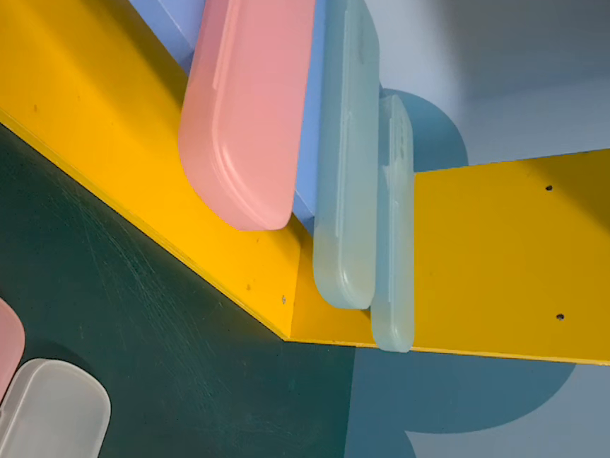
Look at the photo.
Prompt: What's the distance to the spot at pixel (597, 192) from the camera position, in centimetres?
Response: 54.5

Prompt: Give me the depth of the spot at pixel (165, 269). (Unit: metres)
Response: 0.388

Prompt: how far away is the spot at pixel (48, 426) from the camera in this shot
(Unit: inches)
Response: 10.1

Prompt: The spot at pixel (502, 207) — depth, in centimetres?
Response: 56.9

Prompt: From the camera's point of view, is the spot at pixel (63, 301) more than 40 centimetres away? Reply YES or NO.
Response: NO

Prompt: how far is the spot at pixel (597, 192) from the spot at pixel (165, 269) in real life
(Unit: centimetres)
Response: 42.0

